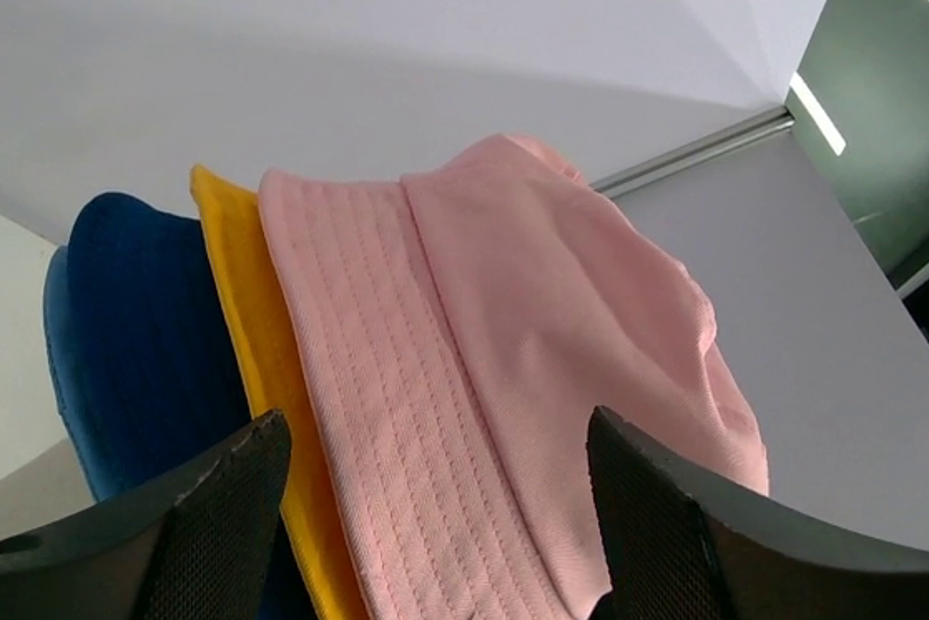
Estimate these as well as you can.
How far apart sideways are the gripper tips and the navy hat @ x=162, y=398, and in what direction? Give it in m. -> 0.070 left
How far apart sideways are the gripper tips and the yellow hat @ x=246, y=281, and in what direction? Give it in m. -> 0.050 left
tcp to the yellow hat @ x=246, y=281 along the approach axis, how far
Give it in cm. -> 4.1
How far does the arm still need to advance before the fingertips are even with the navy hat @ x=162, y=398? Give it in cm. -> 1.4
